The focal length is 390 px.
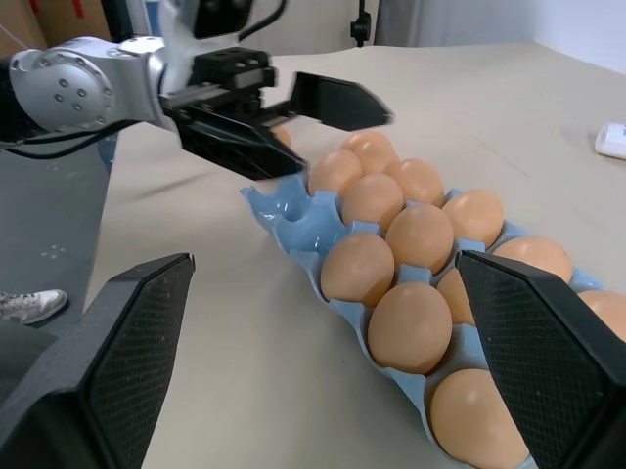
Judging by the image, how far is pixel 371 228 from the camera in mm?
237

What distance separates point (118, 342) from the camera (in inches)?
2.44

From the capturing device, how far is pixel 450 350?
0.184m

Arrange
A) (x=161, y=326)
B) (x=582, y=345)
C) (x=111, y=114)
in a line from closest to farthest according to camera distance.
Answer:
(x=582, y=345), (x=161, y=326), (x=111, y=114)

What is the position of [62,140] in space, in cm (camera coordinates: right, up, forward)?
(-18.2, 6.9, 28.5)

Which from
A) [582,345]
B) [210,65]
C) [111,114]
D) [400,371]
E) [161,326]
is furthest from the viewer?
[111,114]

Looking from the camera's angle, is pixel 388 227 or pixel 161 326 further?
pixel 388 227

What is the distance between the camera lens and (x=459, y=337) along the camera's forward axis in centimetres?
18.5

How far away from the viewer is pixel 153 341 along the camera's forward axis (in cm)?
7.6

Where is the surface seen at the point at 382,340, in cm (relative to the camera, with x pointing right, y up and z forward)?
(3.5, -5.0, 17.9)

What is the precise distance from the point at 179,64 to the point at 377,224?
149 mm

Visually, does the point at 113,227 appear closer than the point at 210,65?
No

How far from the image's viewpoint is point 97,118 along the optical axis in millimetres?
262

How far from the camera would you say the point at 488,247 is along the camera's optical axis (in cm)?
24.7

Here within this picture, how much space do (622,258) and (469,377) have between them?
229mm

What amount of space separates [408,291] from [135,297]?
0.461 ft

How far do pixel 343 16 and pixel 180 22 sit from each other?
0.933 meters

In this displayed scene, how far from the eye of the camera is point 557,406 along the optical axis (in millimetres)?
64

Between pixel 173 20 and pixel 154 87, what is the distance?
0.053 m

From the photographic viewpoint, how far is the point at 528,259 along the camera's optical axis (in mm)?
215

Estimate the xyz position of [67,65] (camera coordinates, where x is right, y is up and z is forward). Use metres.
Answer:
(-0.153, 0.106, 0.244)

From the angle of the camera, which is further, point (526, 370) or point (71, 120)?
point (71, 120)

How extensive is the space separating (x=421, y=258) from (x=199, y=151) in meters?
0.134
